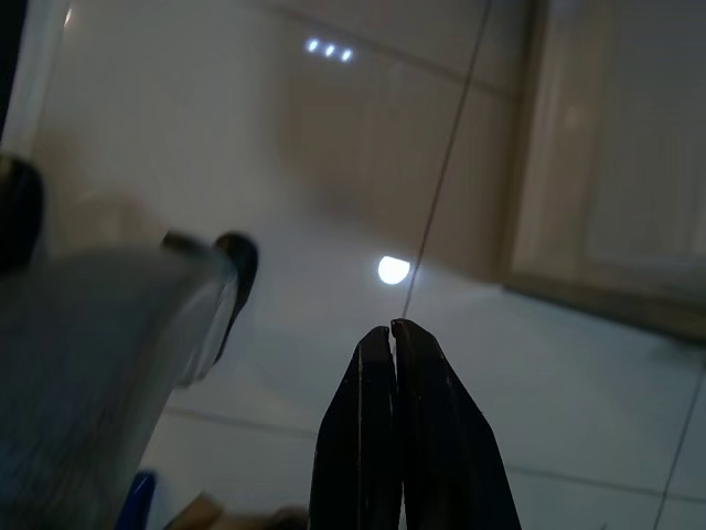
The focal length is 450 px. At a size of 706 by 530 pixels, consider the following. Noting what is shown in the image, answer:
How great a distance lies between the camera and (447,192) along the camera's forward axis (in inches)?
26.45

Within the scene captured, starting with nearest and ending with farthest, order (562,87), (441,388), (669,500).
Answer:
1. (441,388)
2. (562,87)
3. (669,500)

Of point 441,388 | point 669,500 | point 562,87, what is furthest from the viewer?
point 669,500

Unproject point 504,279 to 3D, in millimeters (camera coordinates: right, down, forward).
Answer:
(223, 29, 660)

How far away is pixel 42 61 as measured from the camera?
578 millimetres

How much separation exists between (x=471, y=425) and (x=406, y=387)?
0.50 inches

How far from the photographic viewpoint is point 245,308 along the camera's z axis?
64.3 cm

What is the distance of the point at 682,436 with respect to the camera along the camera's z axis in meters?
0.83

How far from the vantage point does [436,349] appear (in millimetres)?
86

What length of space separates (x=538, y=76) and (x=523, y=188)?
0.505 ft

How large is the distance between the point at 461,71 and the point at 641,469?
77.6cm

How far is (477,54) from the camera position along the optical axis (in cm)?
66.3

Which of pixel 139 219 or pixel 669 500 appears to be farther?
pixel 669 500

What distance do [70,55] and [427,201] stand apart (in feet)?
1.71

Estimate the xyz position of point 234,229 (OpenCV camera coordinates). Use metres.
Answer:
(-0.169, -0.044, 0.634)

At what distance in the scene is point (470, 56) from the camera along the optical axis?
0.66m

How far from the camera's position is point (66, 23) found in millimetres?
581

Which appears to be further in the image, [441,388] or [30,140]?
[30,140]

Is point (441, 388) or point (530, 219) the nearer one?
point (441, 388)

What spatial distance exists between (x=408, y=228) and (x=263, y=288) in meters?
0.23

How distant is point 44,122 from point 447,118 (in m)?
0.55

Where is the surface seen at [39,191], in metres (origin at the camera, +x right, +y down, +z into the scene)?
(-0.410, -0.089, 0.582)

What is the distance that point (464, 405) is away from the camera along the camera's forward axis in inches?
2.97
